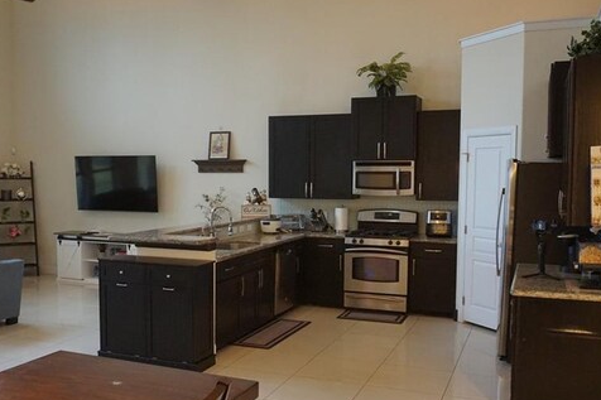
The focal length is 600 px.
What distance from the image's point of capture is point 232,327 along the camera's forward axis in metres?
5.51

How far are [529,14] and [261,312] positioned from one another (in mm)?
4516

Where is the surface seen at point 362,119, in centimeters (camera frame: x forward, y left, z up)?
(726, -75, 97)

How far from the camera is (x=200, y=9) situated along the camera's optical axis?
865 centimetres

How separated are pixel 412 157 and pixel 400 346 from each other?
2387mm

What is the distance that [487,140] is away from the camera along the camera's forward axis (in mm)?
6293

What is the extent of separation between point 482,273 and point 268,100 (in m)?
3.71

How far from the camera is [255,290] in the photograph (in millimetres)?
5969

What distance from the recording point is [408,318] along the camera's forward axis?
6.81 metres

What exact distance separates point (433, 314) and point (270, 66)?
3.92 meters

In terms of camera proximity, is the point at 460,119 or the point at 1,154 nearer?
the point at 460,119

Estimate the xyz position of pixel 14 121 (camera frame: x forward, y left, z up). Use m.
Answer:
(10.00, 4.86, 1.33)

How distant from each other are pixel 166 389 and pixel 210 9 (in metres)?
7.35

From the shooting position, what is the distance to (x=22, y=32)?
991 cm

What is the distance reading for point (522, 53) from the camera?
5955mm

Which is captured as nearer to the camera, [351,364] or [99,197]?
[351,364]

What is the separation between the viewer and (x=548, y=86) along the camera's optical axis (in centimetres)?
545

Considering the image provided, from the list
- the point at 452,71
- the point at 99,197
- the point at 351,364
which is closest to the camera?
the point at 351,364

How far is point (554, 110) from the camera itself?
16.0 ft

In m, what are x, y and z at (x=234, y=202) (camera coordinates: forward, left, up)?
(8.47, 0.94, -0.04)

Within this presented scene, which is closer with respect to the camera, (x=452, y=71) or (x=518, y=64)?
(x=518, y=64)

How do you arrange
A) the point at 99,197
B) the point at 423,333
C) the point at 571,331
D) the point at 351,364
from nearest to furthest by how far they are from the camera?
the point at 571,331, the point at 351,364, the point at 423,333, the point at 99,197

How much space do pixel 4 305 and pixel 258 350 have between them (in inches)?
117
